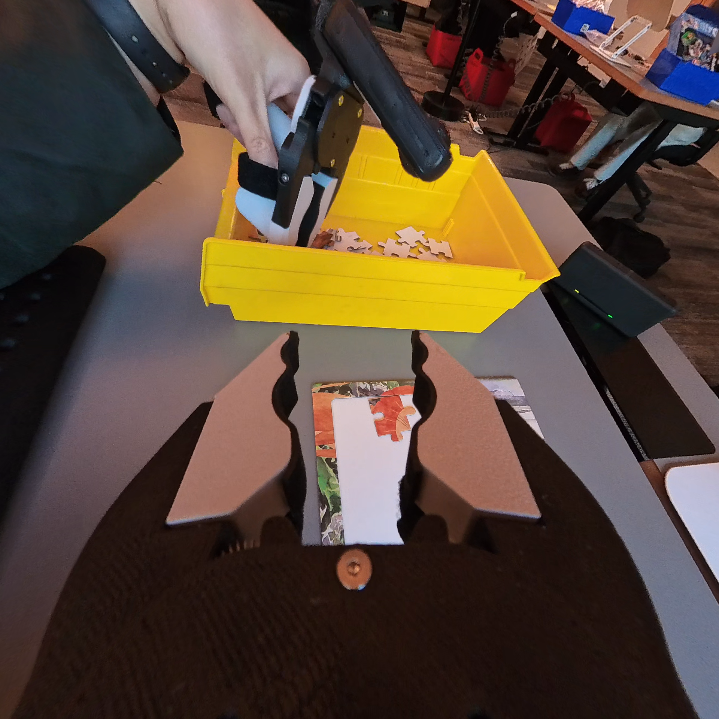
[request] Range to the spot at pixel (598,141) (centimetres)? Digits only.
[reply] 216.8
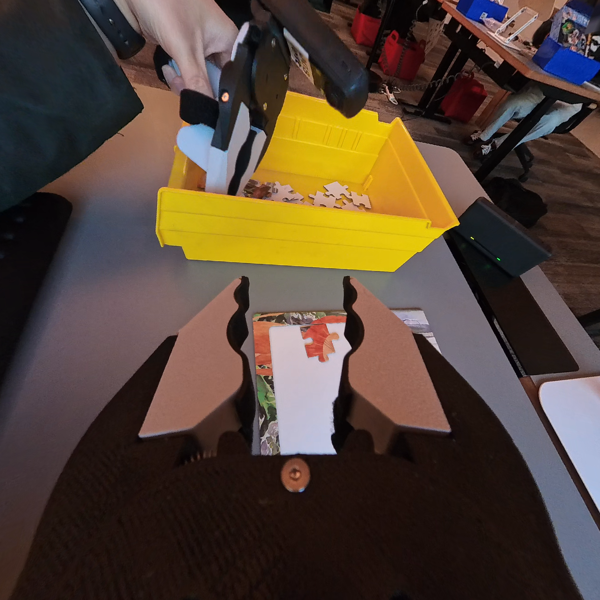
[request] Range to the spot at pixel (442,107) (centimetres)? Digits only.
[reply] 271.8
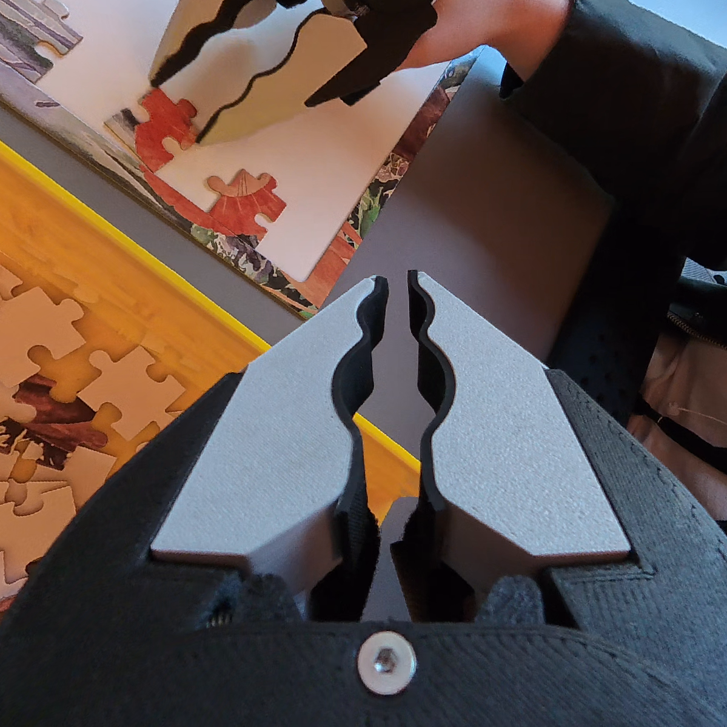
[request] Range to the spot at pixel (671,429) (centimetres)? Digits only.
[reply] 41.0
